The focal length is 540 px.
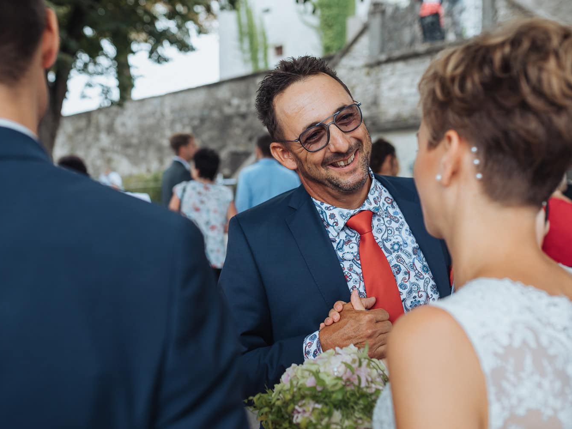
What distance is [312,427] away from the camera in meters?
1.37

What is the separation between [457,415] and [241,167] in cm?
1404

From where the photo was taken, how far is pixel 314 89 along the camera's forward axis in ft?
8.21

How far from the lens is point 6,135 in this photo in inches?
40.0

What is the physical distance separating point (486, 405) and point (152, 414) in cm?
69

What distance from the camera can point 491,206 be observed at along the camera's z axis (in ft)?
4.34

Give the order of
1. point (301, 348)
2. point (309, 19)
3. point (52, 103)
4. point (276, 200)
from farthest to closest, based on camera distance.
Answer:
1. point (309, 19)
2. point (52, 103)
3. point (276, 200)
4. point (301, 348)

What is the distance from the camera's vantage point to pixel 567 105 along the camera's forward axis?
118cm

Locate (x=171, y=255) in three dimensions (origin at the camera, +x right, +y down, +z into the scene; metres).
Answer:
(-0.22, 0.08, 1.03)

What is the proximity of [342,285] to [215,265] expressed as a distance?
13.0ft

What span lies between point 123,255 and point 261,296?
4.59 ft

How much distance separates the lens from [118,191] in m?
1.11

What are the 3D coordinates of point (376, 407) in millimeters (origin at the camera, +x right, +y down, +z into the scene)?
(227, 483, 1360)

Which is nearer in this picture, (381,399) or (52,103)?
(381,399)

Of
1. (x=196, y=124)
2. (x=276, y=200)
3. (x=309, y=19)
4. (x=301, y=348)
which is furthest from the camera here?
(x=309, y=19)

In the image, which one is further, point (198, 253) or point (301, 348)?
point (301, 348)

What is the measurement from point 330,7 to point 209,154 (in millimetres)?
19072

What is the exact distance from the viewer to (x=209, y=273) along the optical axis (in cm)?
110

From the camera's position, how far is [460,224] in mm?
1365

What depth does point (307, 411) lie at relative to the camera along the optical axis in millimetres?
1411

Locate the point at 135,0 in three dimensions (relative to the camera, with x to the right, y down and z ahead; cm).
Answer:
(-258, -368, 939)

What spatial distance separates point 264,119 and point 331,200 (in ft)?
1.93

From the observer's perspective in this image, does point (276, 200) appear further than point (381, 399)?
Yes
